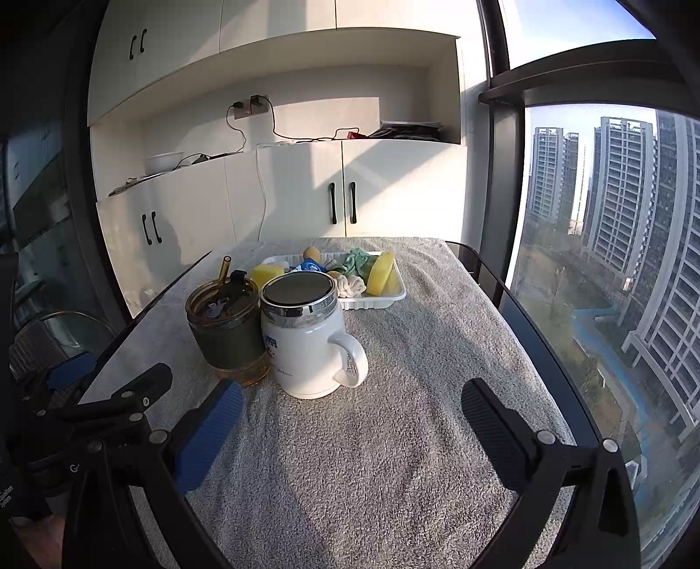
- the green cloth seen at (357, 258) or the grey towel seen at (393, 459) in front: the grey towel
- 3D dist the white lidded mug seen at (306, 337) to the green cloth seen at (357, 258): 11 inches
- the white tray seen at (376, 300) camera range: 16 inches
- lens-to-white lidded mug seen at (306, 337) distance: 10 inches
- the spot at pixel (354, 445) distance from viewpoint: 9 inches
